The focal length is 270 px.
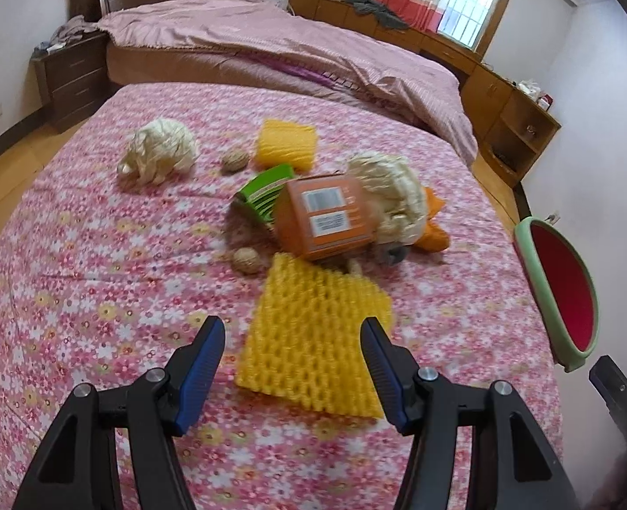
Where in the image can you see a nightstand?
[69,78]

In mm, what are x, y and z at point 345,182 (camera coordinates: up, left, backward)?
(42, -19, -154)

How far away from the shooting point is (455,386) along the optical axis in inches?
2.83

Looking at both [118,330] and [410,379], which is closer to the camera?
[410,379]

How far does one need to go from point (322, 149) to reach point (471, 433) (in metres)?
0.298

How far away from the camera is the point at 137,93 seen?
10.99 inches

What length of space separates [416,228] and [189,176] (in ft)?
0.604

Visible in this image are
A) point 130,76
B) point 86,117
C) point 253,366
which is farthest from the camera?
point 86,117

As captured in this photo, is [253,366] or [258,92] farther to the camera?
[258,92]

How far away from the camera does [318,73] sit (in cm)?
72.3

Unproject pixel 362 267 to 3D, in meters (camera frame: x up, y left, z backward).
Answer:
(-0.009, -0.035, -0.196)

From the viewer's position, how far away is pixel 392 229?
17.3 cm

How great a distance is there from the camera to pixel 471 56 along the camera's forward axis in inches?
78.56

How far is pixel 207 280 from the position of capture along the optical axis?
0.160m

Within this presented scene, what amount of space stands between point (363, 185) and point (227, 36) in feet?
3.462

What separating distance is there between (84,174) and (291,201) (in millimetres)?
205

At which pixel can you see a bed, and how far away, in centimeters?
(299,47), 73.5 centimeters

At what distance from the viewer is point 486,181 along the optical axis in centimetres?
178.7

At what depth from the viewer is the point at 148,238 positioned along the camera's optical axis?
163 mm
